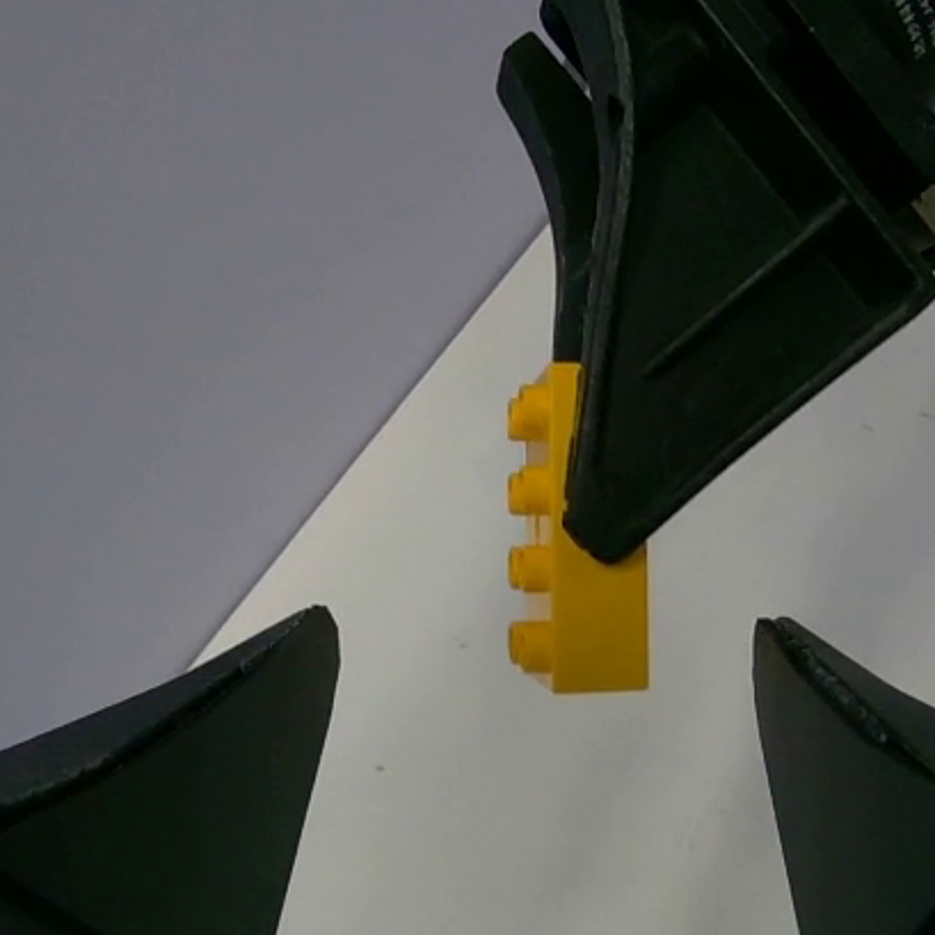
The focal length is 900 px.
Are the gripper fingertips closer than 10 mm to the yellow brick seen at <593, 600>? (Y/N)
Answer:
N.
